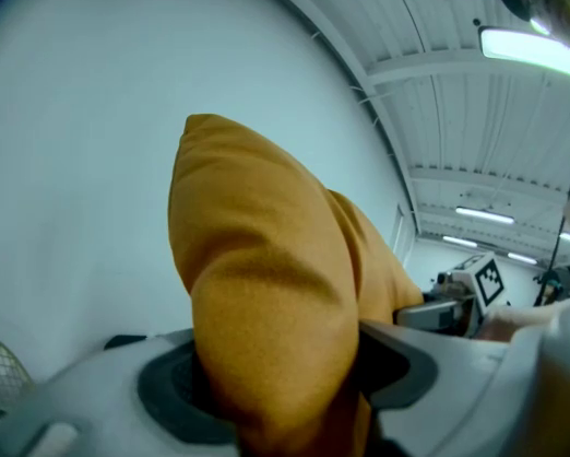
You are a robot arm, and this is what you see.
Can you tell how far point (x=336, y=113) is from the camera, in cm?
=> about 131.8 cm
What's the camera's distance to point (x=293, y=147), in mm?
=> about 1072 mm
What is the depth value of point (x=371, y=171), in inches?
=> about 77.5 in
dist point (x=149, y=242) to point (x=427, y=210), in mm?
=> about 4955 mm
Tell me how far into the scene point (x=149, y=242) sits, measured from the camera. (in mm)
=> about 606 mm
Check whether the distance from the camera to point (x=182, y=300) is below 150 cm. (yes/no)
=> yes
